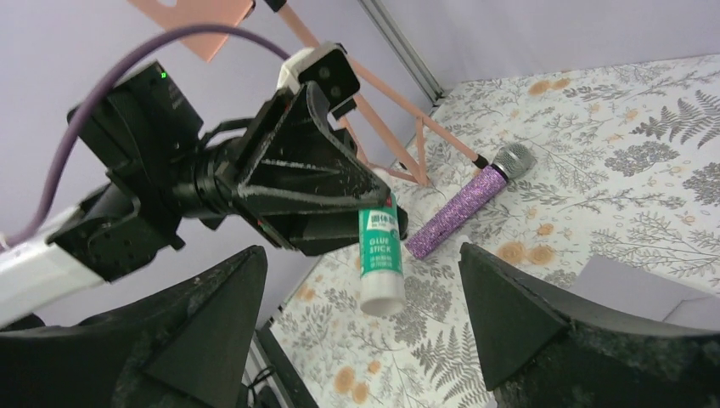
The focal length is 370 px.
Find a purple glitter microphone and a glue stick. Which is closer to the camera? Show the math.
Purple glitter microphone: pixel (462, 208), depth ~ 56.5 cm
Glue stick: pixel (379, 255), depth ~ 16.2 cm
Compare the depths: 16.2 < 56.5
Closer to the camera: glue stick
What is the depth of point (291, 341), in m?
0.684
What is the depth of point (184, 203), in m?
0.277
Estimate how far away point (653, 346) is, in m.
0.050
